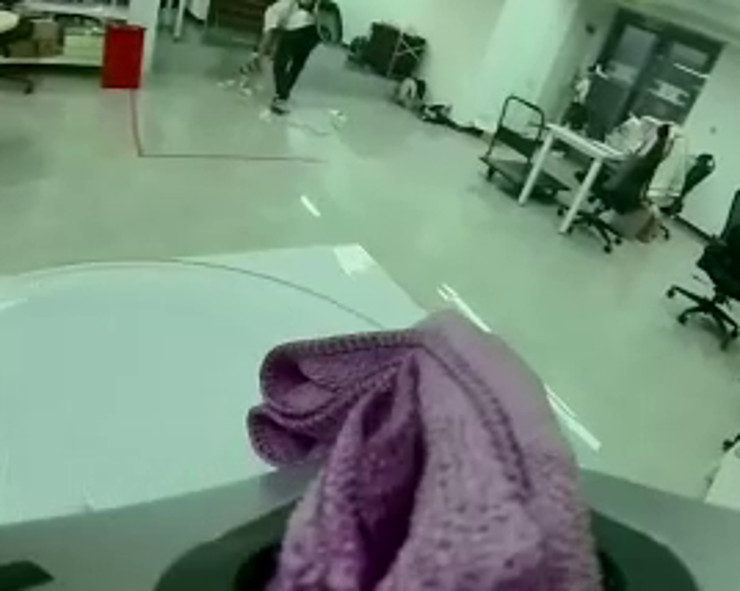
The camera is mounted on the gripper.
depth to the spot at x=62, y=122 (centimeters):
244
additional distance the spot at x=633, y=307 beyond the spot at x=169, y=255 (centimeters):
70
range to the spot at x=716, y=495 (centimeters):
127
